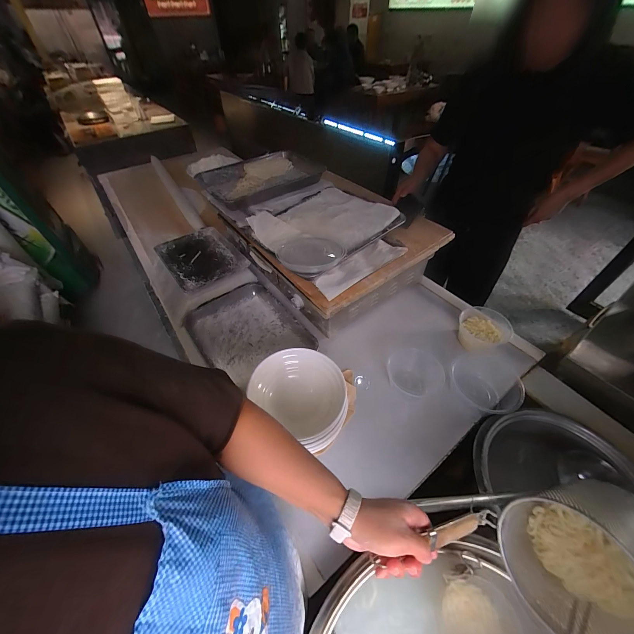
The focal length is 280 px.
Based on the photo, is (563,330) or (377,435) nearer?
(377,435)

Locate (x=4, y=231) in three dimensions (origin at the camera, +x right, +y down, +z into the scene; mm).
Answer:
(-1851, -504, 1638)

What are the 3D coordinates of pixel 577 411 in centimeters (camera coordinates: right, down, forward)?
(70.7, 25.5, 74.9)

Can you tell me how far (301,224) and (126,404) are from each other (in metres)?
0.72

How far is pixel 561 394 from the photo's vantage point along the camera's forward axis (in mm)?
784

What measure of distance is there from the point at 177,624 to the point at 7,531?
0.13m

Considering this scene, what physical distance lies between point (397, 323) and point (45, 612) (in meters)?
0.94

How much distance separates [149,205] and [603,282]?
2896 mm

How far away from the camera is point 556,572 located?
1.337 feet

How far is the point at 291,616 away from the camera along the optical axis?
36.2 cm

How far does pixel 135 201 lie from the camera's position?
62.34 inches

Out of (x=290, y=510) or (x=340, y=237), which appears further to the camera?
(x=340, y=237)

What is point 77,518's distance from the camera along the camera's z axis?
0.548ft

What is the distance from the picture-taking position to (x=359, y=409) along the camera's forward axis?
76.3cm

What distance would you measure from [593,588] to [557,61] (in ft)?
3.86

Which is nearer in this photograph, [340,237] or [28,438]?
[28,438]

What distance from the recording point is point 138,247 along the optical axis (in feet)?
4.30

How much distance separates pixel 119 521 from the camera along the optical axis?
0.607 feet

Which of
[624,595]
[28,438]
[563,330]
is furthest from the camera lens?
[563,330]

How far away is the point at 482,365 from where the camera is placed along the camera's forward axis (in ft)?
2.63

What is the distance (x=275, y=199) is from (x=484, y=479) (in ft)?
3.20

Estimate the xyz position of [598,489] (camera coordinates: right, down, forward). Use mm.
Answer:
(422, 259, 415)

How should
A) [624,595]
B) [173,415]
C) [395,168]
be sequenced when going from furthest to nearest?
[395,168], [624,595], [173,415]
